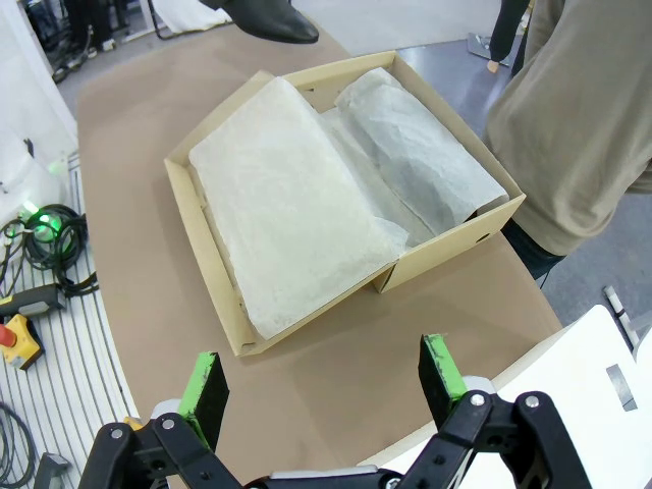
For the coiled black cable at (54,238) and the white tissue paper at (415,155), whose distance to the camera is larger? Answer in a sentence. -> Of the coiled black cable at (54,238) and the white tissue paper at (415,155), the more remote from the camera is the coiled black cable.
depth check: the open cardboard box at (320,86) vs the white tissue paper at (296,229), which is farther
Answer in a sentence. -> Between the open cardboard box at (320,86) and the white tissue paper at (296,229), the more distant from the lens is the open cardboard box.
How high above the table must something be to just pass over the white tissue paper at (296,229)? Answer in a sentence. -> The top of the white tissue paper at (296,229) is 0.121 m above the table.
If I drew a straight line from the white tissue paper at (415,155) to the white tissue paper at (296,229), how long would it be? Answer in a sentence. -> The distance from the white tissue paper at (415,155) to the white tissue paper at (296,229) is 0.196 m.
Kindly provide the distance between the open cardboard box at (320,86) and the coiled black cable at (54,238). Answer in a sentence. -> In the real scene, the open cardboard box at (320,86) and the coiled black cable at (54,238) are separated by 0.607 m, point to point.
